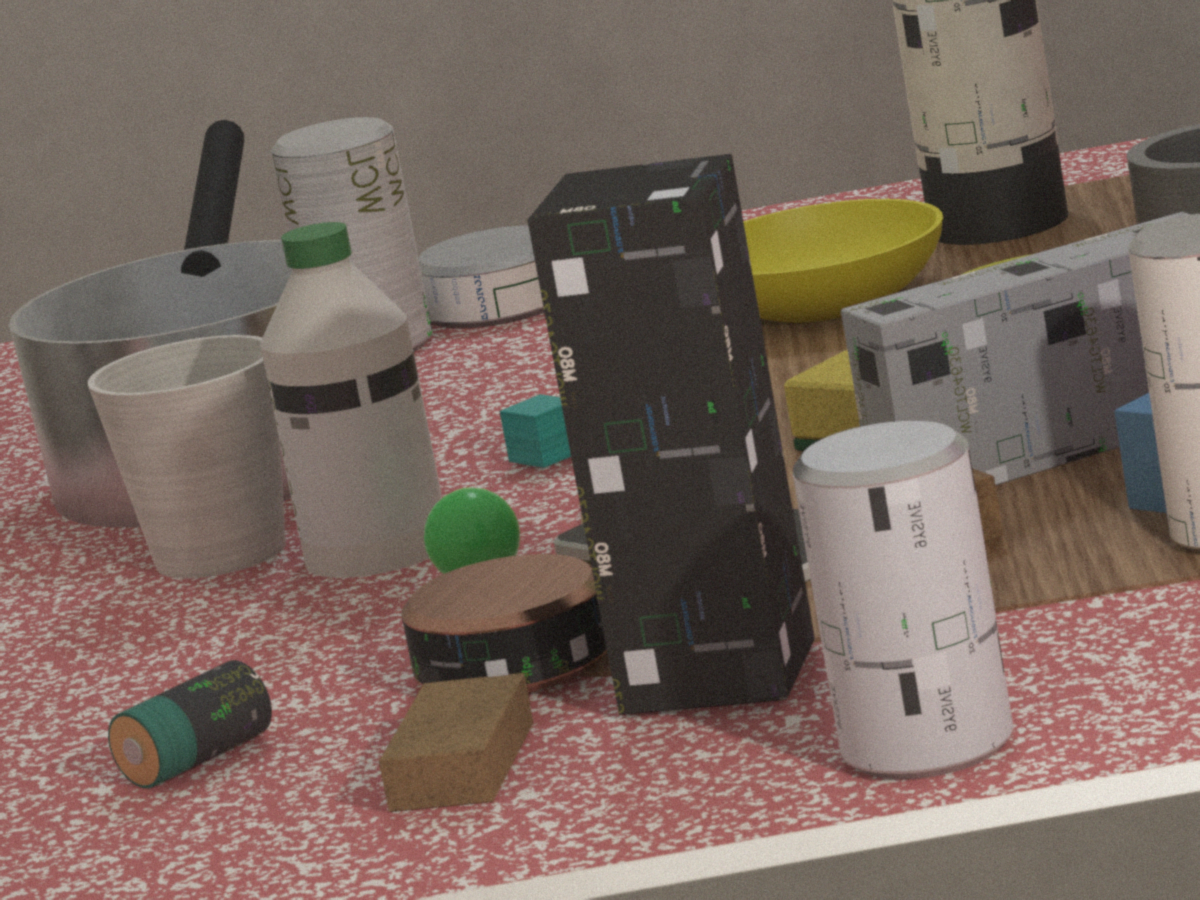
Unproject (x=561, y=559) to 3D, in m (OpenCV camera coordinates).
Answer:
(-0.016, 0.046, 1.886)

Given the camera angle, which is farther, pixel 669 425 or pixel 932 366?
pixel 932 366

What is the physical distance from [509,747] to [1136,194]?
68.3 cm

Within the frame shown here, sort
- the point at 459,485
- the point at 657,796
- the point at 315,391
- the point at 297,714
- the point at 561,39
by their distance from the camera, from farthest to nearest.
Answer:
1. the point at 561,39
2. the point at 459,485
3. the point at 315,391
4. the point at 297,714
5. the point at 657,796

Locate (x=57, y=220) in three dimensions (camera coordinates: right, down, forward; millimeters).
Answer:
(-569, -241, 4711)

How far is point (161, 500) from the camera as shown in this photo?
2.065 m

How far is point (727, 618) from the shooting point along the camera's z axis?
1771mm

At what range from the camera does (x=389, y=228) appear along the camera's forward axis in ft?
7.792

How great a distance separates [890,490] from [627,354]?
15.0 cm

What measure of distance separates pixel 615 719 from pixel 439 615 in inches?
3.72

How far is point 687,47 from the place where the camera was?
4.761 m

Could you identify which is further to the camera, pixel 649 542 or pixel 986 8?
pixel 986 8

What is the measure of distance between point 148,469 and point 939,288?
0.373 m

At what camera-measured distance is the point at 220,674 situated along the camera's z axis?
1835 millimetres

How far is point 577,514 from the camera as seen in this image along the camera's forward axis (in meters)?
2.070

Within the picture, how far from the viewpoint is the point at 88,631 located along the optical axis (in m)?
2.030

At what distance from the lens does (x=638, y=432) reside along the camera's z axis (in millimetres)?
1754
